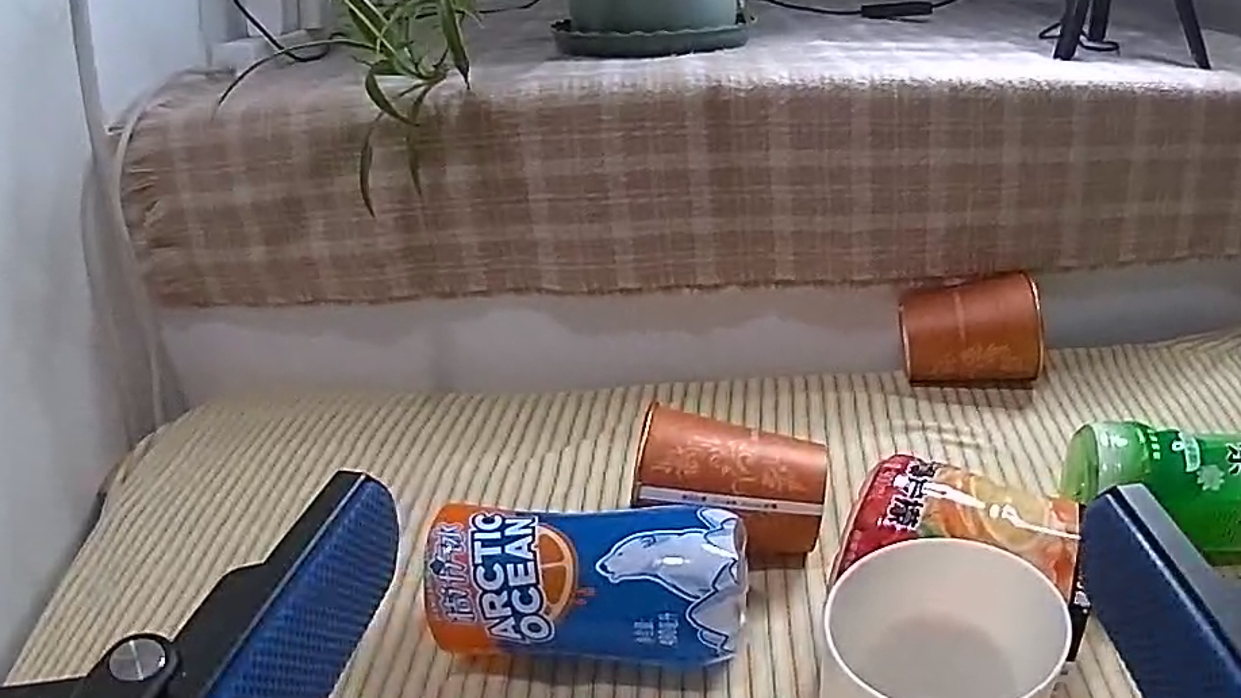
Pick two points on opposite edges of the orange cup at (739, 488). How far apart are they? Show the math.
Actual size ≈ 8.4 cm
Edge pixels: (638, 463), (823, 510)
Size in the image = √((823 - 638)² + (510 - 463)²) = 191 px
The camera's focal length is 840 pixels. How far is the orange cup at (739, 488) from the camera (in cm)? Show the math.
Distance from the camera = focal length × actual size / size in the image = 840 × 8.4 / 191 = 36.9 cm
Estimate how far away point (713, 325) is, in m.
0.533
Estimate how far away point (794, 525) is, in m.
0.355
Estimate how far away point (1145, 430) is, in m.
0.350
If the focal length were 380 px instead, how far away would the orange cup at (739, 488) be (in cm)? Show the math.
Distance from the camera = focal length × actual size / size in the image = 380 × 8.4 / 191 = 16.7 cm
